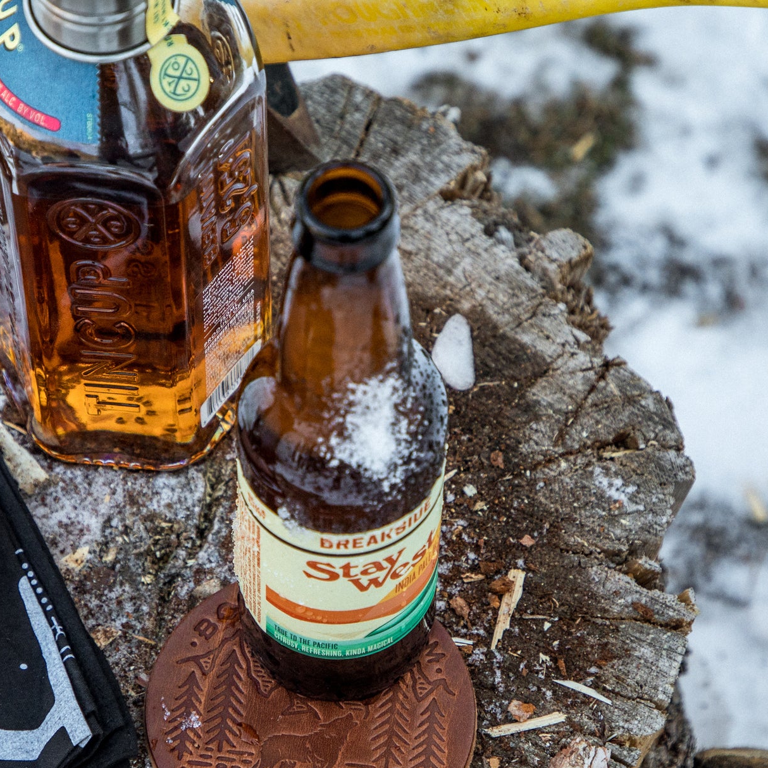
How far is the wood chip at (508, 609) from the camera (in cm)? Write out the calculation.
Endpoints: (516, 569), (495, 648)
Physical size ≈ 2.8 cm
Size in the image = √((516 - 495)² + (648 - 569)²) = 82 px
Focal length ≈ 2360 px
Distance from the camera = focal length · physical size / size in the image = 2360 · 2.8 / 82 = 80.6 cm
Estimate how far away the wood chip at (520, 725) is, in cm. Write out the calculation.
Endpoints: (487, 734), (565, 715)
Physical size ≈ 2.6 cm
Size in the image = √((565 - 487)² + (734 - 715)²) = 80 px
Distance from the camera = focal length · physical size / size in the image = 2360 · 2.6 / 80 = 76.7 cm
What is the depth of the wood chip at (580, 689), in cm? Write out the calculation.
Endpoints: (555, 679), (612, 703)
Physical size ≈ 2.1 cm
Size in the image = √((612 - 555)² + (703 - 679)²) = 62 px
Distance from the camera = focal length · physical size / size in the image = 2360 · 2.1 / 62 = 79.9 cm
